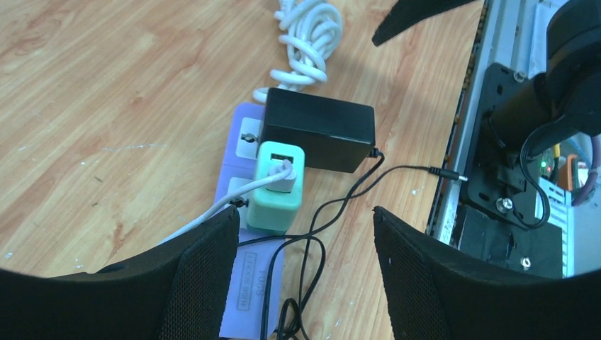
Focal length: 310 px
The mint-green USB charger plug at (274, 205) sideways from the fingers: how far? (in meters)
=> 0.015 m left.
